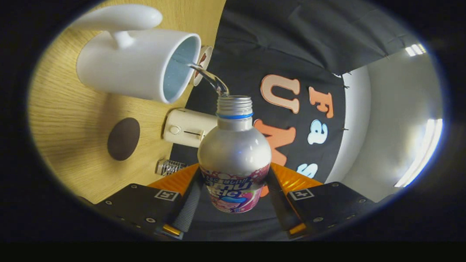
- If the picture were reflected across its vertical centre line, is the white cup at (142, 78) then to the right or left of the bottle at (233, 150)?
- right
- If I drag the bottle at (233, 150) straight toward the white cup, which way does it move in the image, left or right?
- left
